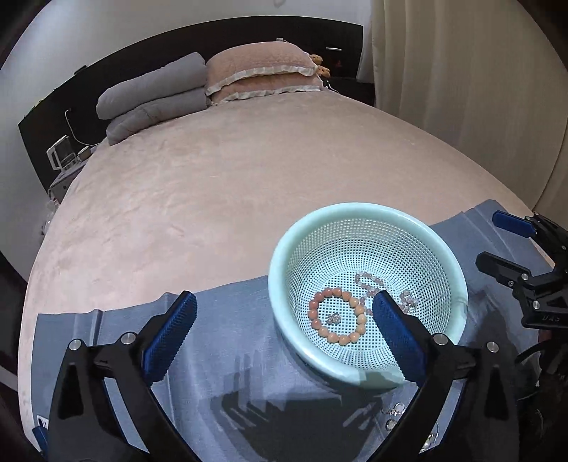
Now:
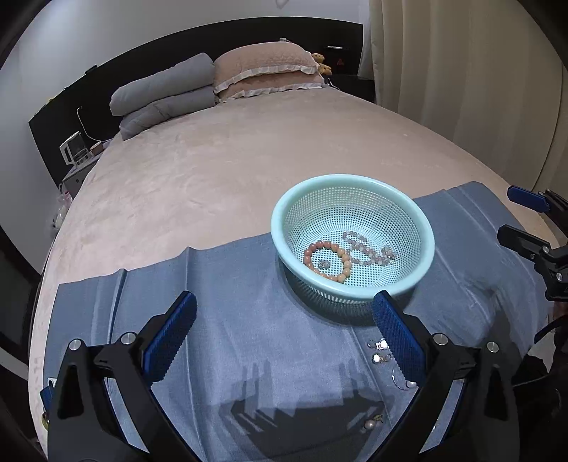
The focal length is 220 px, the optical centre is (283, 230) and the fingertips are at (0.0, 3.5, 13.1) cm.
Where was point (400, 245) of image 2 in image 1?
[423, 289]
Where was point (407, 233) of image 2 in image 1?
[430, 274]
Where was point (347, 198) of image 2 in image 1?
[358, 231]
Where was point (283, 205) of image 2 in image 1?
[284, 250]
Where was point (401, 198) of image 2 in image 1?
[422, 231]
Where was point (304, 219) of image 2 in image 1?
[309, 260]
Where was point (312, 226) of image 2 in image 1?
[319, 267]
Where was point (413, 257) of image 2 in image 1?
[438, 306]
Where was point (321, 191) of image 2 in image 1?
[329, 225]
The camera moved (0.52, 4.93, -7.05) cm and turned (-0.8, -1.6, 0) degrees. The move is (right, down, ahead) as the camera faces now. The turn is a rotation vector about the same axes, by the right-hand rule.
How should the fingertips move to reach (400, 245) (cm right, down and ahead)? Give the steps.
Same point in image 1: (423, 289)
Lens distortion: too large to triangulate
Depth by eye: about 29.1 cm
Right of the camera: about 17.4 cm
Down from the camera: about 2.2 cm
From the fingertips = (right, down, depth) - fingertips = (17.4, 2.2, 29.1) - (0.0, 3.5, 13.1) = (17.4, -1.3, 16.0) cm
Is that point where the fingertips would close? no
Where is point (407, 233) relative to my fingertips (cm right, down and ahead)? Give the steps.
Same point in image 1: (430, 274)
Lens distortion: too large to triangulate
Depth by eye: about 27.9 cm
Right of the camera: about 17.7 cm
Down from the camera: about 0.4 cm
From the fingertips = (right, down, depth) - fingertips = (17.7, 0.4, 27.9) - (0.0, 3.5, 13.1) = (17.7, -3.1, 14.8) cm
Is that point where the fingertips would close? no
